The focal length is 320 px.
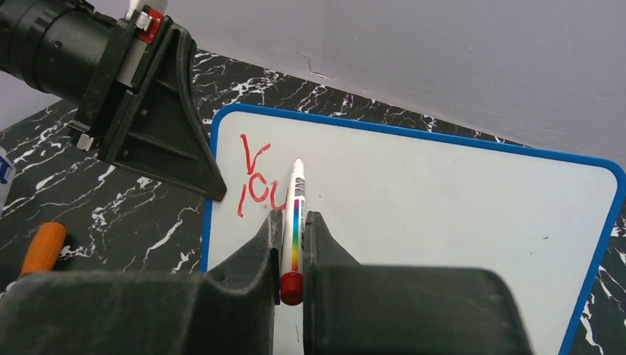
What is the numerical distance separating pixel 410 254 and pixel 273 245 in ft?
0.59

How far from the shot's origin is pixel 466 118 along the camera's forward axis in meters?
0.57

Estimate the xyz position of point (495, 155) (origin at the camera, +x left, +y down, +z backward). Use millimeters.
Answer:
(-130, -18, -227)

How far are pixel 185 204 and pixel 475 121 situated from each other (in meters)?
0.50

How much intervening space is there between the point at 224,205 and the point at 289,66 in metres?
0.49

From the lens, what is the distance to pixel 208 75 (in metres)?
0.63

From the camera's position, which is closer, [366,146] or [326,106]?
[366,146]

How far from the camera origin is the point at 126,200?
1.332 ft

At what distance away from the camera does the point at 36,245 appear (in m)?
0.33

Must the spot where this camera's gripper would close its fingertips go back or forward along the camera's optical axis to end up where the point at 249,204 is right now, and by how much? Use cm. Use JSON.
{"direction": "forward", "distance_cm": 9.7}

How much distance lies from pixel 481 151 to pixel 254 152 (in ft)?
0.54

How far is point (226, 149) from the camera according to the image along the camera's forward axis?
238mm

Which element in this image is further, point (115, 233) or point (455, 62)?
point (455, 62)

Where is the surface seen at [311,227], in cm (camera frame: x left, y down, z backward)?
(0.1, 1.7, -11.5)

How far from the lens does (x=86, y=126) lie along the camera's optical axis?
18.6 centimetres

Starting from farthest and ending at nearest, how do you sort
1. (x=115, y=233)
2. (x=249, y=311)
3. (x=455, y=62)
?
1. (x=455, y=62)
2. (x=115, y=233)
3. (x=249, y=311)

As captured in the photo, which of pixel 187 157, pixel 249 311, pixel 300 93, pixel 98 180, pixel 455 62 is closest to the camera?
pixel 249 311

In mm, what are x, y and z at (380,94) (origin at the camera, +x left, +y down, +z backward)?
(-129, -166, -616)

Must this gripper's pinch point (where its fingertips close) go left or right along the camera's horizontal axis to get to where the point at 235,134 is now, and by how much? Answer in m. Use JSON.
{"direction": "left", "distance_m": 0.050}

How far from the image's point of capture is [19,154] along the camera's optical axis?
444 millimetres

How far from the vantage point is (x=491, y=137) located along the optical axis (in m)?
0.56

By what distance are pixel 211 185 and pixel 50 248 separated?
0.756ft

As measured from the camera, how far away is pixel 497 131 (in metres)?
0.56

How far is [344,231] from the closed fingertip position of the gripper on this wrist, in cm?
10.8

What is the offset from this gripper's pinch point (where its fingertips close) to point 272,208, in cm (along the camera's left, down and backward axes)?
(2.4, 0.4, -9.7)

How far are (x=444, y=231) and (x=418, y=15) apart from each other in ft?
1.34

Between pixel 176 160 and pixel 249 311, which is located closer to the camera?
pixel 249 311
